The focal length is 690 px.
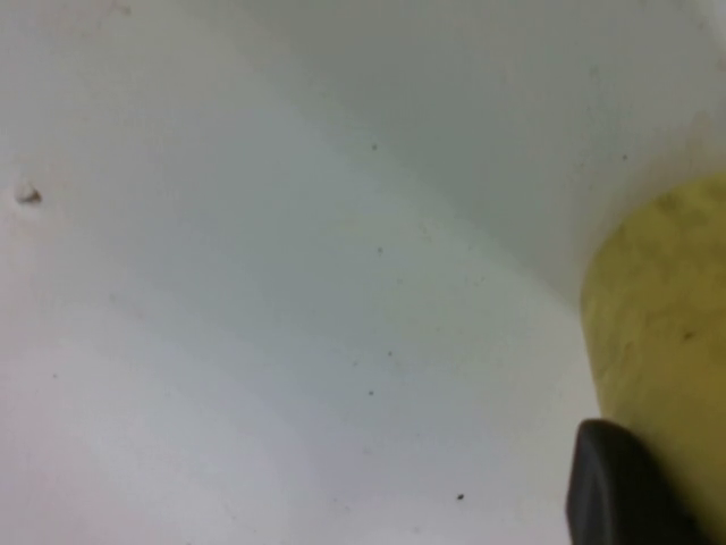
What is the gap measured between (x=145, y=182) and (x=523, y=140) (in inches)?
3.81

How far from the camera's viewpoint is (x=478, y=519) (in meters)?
0.205

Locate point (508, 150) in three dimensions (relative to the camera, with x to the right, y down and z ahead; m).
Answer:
(0.037, -0.034, 0.172)

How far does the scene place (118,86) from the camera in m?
0.172

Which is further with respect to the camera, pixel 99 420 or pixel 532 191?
pixel 99 420

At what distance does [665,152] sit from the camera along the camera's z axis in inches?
6.69

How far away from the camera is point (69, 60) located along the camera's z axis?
0.171 meters

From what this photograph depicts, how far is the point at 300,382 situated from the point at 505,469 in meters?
0.065

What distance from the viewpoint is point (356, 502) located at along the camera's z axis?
0.676 feet

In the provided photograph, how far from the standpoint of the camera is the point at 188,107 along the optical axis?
173 millimetres

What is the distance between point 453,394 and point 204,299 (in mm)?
74

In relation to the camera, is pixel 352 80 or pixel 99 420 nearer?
pixel 352 80

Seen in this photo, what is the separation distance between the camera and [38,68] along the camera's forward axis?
172 millimetres

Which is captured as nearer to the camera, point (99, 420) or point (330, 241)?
point (330, 241)

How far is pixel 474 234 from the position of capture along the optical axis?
0.586ft

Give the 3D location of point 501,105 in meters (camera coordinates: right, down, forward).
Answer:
(0.034, -0.044, 0.169)

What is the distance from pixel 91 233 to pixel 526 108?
0.383 ft
